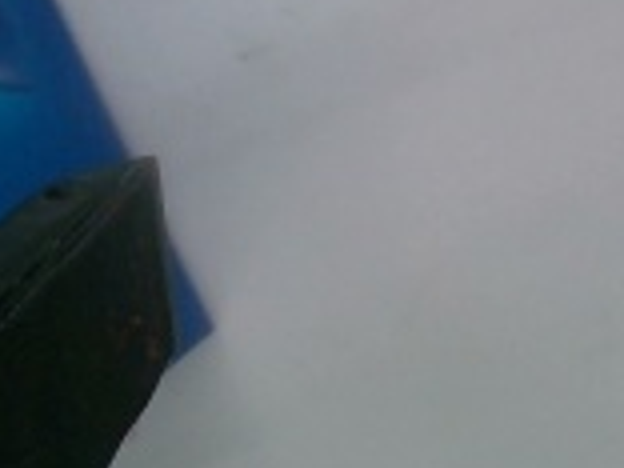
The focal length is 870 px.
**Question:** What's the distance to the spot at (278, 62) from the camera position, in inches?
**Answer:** Maybe 11.9 in.

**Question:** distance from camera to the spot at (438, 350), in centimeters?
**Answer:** I'd estimate 32.8 cm.

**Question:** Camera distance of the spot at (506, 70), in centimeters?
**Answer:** Looks like 29.7 cm.

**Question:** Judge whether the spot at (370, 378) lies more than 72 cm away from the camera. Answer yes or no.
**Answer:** no

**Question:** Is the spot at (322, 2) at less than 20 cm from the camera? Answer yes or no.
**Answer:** no

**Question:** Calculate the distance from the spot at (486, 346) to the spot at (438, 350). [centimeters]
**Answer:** Roughly 1.8 cm in a straight line.

